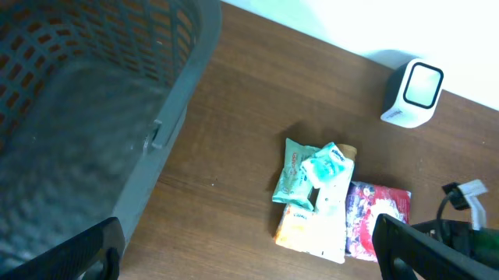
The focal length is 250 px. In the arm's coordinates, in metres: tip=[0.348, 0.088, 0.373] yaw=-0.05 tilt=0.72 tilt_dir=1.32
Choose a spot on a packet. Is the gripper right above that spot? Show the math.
Packet: at (293, 187)
Spot straight below the gripper: (211, 209)
Error right in the picture ≈ 0.144 m
Error up in the picture ≈ 0.039 m
Picture right, in the arm's axes = (cos(yaw), sin(yaw)) = (cos(-0.05), sin(-0.05)) = (0.999, -0.050)
Picture up, in the arm's axes = (-sin(yaw), cos(yaw)) = (0.050, 0.999)
Move = error right × picture right + error up × picture up = 0.144 × (0.999, -0.050) + 0.039 × (0.050, 0.999) = (0.146, 0.032) m
Goal = tip + move = (0.348, 0.088) + (0.146, 0.032) = (0.494, 0.120) m
Length of the move = √(0.146² + 0.032²) = 0.149 m
Lined up (within 0.02 m)? 0.149 ≥ 0.02, so no
